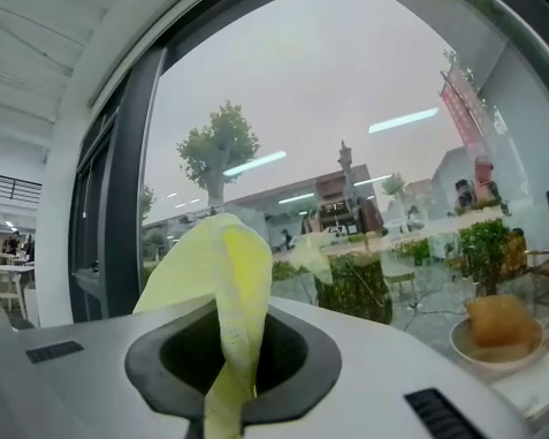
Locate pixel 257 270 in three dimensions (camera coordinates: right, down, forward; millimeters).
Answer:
(-8, 25, 82)

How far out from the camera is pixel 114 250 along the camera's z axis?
428mm

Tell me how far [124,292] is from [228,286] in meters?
0.629

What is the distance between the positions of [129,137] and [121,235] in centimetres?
40.4

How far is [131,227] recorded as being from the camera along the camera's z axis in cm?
49.4

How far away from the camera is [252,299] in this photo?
0.083 m

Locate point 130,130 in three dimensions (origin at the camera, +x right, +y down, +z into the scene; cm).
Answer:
(-58.5, -36.7, 51.2)

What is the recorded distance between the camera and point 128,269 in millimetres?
460

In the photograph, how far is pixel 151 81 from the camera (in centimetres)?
60.0

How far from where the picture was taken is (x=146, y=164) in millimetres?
566

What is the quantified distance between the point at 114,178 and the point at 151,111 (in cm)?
39.9

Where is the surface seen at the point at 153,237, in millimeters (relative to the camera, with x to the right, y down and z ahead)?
(-430, 73, 531)

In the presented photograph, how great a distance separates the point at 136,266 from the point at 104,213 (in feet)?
0.716

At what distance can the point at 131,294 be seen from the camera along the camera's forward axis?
45.3cm

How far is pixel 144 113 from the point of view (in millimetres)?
570

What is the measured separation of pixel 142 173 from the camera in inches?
21.68
